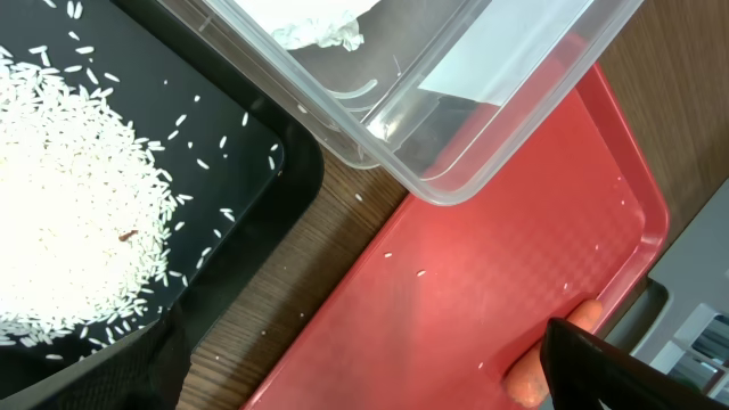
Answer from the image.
Laterally, the black tray at (x=263, y=171) lies away from the gripper tips by 2 inches left.
Counting only the direction the gripper points, the black tray at (x=263, y=171) is ahead of the jaw tips by 5 inches.
